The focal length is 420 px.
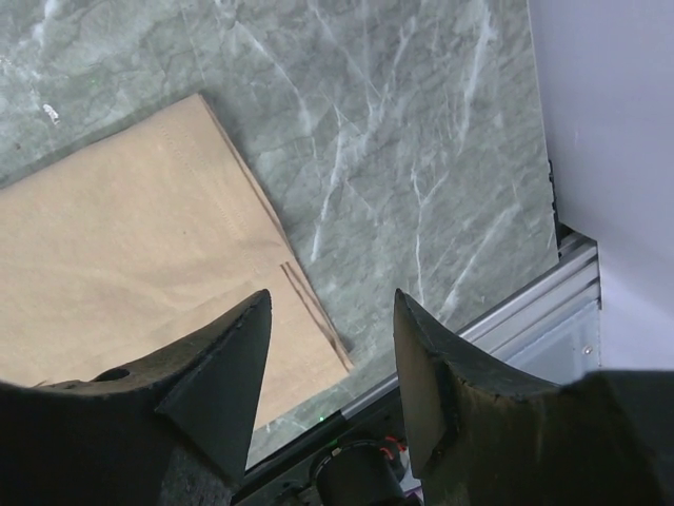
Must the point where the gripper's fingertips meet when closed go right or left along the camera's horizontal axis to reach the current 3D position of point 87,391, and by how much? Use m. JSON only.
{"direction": "left", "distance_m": 0.033}

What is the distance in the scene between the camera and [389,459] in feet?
1.239

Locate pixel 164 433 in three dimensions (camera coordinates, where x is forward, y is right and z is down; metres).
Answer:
(0.064, -0.028, 0.029)

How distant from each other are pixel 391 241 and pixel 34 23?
0.218 m

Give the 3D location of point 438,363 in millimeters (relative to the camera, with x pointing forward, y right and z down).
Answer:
(84, 19, 23)

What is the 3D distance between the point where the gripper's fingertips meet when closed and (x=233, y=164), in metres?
0.113

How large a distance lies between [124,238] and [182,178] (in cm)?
4.5

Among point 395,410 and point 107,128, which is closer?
point 107,128

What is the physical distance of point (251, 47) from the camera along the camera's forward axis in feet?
0.670

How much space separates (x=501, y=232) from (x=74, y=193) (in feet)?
0.939

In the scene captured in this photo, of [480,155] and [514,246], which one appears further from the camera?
[514,246]

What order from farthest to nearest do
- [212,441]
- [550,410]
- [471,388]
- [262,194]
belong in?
1. [262,194]
2. [212,441]
3. [471,388]
4. [550,410]

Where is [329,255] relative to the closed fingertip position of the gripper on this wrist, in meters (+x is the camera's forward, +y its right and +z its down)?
(0.125, -0.005, -0.015)

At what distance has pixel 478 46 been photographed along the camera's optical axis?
0.251m

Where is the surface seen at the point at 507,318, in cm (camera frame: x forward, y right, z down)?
(37.6, 14.7, 6.2)

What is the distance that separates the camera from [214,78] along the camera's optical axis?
0.669 feet

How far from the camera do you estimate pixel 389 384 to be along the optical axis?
0.353 m

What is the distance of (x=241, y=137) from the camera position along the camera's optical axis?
22.1cm

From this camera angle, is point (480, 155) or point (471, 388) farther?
point (480, 155)

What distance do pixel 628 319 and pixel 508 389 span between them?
1.338ft

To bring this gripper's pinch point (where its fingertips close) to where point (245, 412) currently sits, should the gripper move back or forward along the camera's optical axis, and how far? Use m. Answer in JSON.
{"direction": "back", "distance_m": 0.036}

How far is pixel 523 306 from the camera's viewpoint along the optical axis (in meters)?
0.378

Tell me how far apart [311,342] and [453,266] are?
124mm

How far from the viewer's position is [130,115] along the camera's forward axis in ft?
0.645

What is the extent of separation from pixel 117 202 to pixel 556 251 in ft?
1.123

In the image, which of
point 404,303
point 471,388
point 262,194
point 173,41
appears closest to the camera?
point 471,388

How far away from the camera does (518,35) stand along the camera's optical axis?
25.8 centimetres
